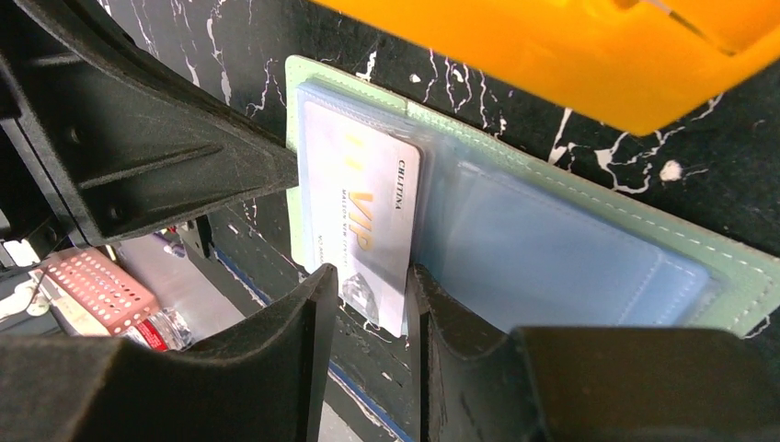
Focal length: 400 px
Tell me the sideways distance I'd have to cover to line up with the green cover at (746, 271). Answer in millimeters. Right 83 millimeters.
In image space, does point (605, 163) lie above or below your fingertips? Above.
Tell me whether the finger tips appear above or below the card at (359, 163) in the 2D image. Below.
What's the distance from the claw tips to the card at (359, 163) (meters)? 0.041 meters.
